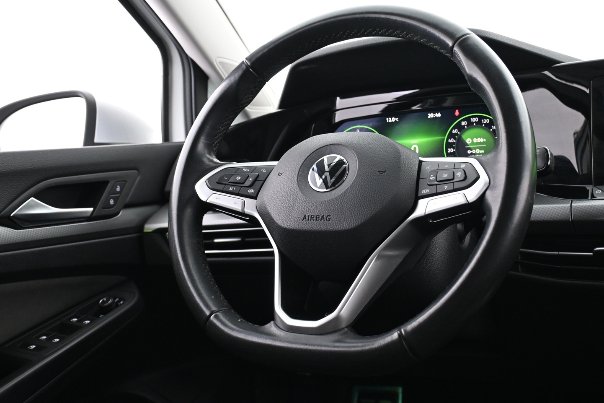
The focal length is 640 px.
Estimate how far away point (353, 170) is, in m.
0.576
